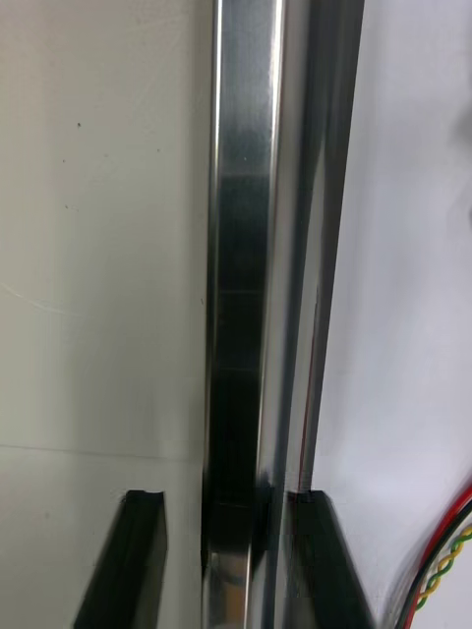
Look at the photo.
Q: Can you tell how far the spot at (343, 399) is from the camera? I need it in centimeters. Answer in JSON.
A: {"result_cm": 10.2}
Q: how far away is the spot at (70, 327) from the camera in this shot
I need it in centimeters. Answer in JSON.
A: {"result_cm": 10.8}
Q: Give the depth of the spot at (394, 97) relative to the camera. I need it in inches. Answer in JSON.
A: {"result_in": 3.2}
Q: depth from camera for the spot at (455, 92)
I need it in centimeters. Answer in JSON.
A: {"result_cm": 8.1}
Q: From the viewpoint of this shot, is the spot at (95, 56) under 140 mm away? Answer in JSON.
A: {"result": true}
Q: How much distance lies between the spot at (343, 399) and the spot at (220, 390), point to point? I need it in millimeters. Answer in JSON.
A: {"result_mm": 45}
